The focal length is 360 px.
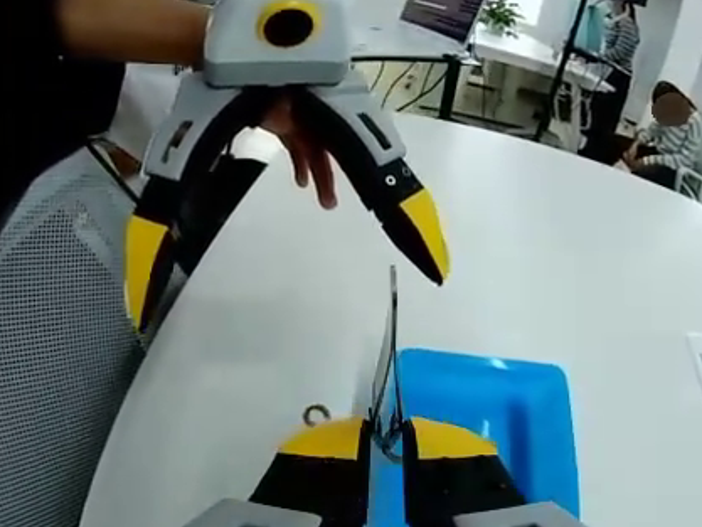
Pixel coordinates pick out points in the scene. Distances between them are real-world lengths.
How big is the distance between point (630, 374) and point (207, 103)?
41.0cm

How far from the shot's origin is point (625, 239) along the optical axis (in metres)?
0.412

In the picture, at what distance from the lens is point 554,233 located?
40.6 centimetres

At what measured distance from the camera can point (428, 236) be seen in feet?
0.593

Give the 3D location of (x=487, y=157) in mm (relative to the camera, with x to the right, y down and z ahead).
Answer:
(223, -177, 539)

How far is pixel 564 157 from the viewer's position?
23.10 inches

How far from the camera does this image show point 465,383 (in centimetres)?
23.5

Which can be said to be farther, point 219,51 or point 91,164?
point 91,164

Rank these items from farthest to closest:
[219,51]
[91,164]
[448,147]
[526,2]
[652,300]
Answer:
[526,2] → [448,147] → [652,300] → [91,164] → [219,51]

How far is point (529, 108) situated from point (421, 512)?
113.00 inches

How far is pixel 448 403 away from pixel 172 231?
217 mm

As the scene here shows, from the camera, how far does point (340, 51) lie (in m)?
0.157

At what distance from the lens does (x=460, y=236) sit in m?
0.389

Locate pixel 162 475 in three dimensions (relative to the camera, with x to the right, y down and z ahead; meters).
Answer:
(-0.138, 0.148, 0.193)

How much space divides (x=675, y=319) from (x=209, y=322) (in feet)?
1.745

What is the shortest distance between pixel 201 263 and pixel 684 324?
58.0 centimetres

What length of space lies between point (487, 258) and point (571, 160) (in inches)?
16.02

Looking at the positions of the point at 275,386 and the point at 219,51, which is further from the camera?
the point at 275,386

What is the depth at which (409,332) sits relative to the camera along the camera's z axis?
0.973 ft

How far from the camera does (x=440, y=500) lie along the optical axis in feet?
0.203

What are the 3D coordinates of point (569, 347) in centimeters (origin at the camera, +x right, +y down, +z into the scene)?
(20.5, 8.2, 28.4)

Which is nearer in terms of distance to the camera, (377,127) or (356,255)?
(377,127)

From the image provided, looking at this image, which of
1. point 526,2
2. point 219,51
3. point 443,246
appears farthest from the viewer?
point 526,2
